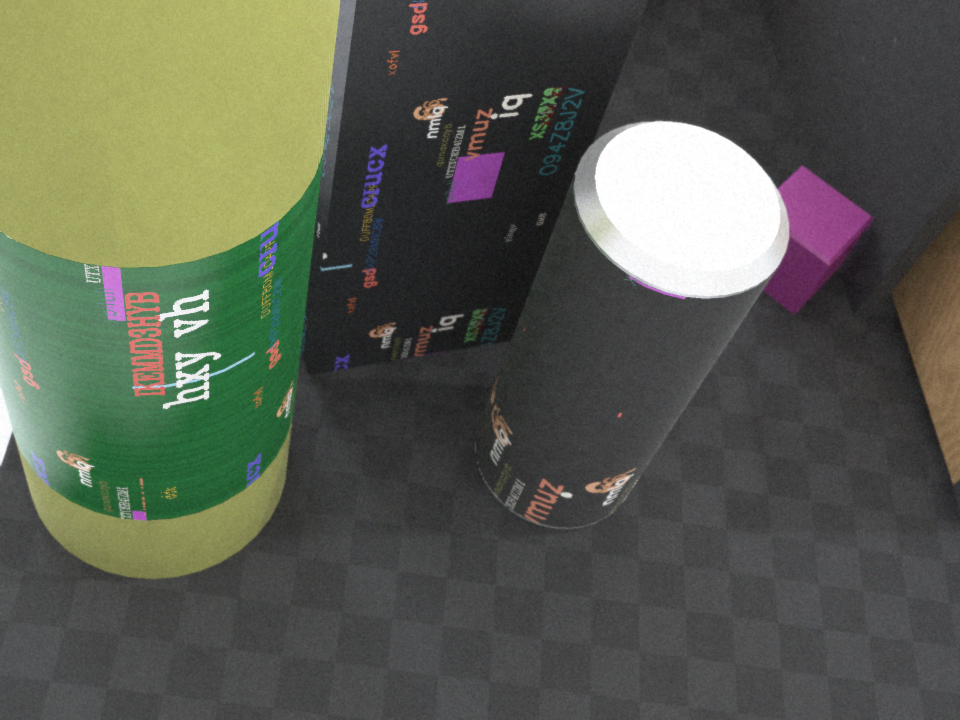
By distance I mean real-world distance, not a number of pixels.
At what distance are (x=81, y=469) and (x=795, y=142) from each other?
32.7cm

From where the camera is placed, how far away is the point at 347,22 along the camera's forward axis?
269 millimetres

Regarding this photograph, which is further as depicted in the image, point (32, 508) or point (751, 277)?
point (32, 508)

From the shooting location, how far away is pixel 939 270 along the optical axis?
16.40 inches

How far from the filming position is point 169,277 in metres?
0.224

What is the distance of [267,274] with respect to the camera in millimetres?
243

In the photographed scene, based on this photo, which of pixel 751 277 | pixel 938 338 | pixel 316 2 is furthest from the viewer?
pixel 938 338

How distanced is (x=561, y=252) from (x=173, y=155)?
11.5 centimetres

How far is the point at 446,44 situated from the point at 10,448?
18.3cm

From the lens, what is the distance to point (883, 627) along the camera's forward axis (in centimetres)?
37.9

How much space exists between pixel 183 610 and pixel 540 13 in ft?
0.629

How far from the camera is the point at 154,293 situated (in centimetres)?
22.7

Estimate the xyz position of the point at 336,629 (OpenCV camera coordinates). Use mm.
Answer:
(-42, 78, 345)

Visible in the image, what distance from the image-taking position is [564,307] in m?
0.293

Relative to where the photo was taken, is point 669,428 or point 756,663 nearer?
point 669,428

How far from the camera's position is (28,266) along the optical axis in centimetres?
22.3

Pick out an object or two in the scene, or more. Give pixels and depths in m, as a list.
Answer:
- cube [813, 237]: 0.420 m

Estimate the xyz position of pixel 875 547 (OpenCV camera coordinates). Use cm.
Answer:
(13.1, 6.2, 39.4)
